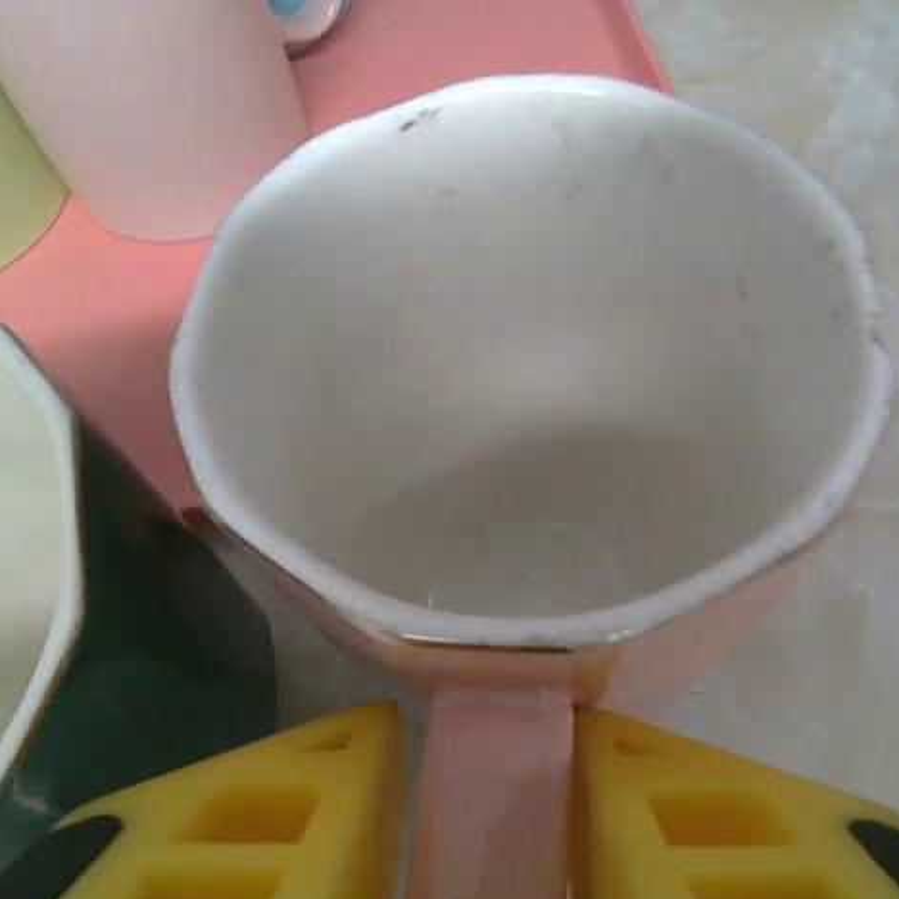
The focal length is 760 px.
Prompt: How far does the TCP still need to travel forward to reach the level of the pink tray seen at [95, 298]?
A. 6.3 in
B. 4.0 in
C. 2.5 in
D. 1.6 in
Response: A

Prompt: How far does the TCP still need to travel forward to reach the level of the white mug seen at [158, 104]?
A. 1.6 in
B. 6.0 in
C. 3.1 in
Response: B

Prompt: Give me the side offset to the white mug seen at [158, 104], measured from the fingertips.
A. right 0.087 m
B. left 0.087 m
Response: B

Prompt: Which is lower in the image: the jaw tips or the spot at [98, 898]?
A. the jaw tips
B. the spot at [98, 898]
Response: B

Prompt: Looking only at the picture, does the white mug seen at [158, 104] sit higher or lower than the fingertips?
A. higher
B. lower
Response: A

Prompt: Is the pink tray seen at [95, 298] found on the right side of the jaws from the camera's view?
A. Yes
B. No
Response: B

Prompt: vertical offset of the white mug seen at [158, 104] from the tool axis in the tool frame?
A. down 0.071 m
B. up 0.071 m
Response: B

